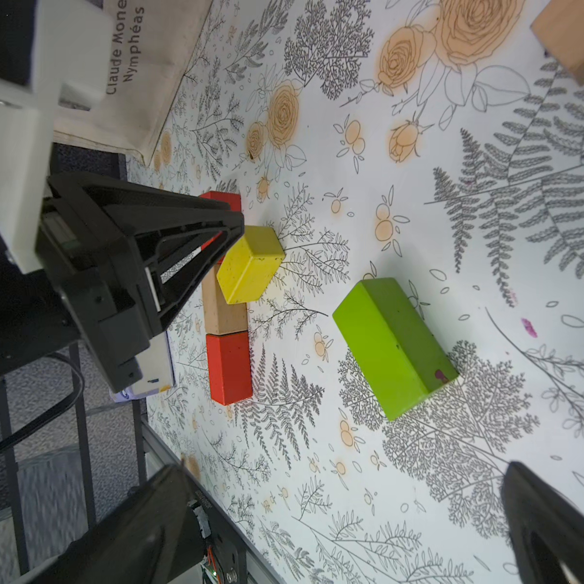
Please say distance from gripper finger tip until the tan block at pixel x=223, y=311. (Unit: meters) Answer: About 0.227 meters
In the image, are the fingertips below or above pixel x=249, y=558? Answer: Above
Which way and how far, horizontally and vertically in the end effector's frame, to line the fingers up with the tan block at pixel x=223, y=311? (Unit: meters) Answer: Left 0.106 meters and down 0.056 meters
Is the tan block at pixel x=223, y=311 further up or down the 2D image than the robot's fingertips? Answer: Up
